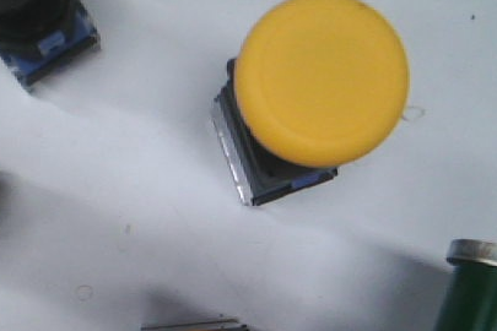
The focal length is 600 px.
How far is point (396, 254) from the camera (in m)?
0.208
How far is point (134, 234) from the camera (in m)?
0.203
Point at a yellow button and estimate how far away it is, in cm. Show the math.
Position in the image: (322, 65)
Opposite edges: (235, 79), (408, 79)
Span in the image = 408 - 235 = 173 px
Physical span ≈ 3.8 cm
Distance from the camera = focal length · physical span / span in the image = 600 · 3.8 / 173 = 13.2 cm
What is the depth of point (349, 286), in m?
0.206
